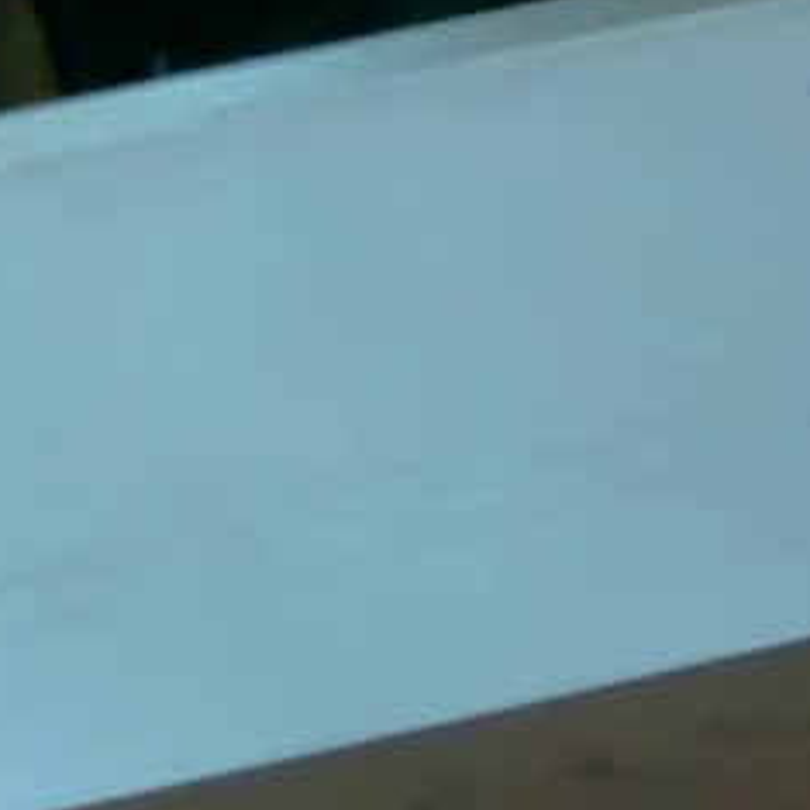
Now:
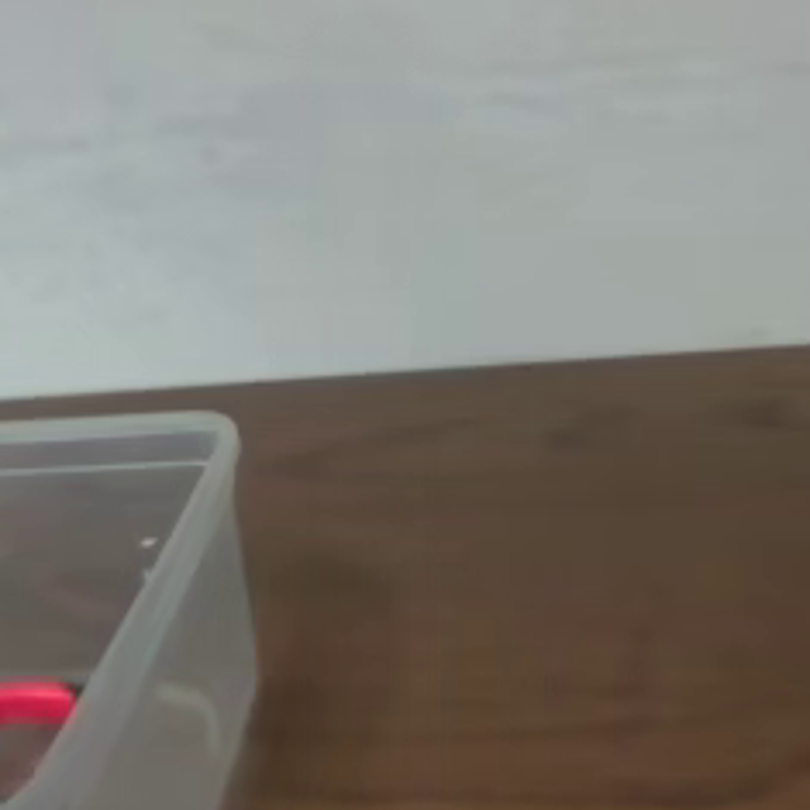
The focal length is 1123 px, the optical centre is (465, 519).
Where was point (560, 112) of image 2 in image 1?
[364, 520]
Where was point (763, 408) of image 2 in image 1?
[590, 759]
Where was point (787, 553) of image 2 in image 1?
out of view
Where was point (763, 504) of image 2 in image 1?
out of view
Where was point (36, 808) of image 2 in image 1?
out of view
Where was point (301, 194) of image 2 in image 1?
[136, 622]
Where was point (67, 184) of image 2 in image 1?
out of view
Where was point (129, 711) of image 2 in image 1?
out of view
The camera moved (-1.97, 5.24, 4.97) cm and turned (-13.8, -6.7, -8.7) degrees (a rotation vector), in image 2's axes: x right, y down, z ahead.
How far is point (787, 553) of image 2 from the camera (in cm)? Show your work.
Same point in image 1: out of view, so can't triangulate
Estimated depth ≈ 43.8 cm
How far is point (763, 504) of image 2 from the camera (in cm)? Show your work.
Same point in image 1: out of view, so can't triangulate
Estimated depth ≈ 47.1 cm
